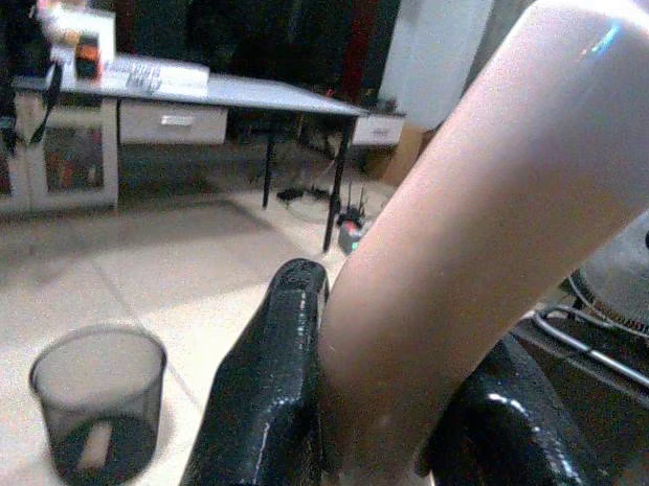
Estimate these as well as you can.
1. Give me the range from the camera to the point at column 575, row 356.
It's roughly 929 millimeters from the lens.
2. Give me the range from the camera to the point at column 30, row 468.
It's roughly 832 millimeters from the lens.
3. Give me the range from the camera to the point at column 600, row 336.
It's roughly 989 millimeters from the lens.
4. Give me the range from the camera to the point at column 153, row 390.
It's roughly 790 millimeters from the lens.
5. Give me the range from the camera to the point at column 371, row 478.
It's roughly 70 millimeters from the lens.
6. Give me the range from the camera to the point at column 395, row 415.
It's roughly 62 millimeters from the lens.
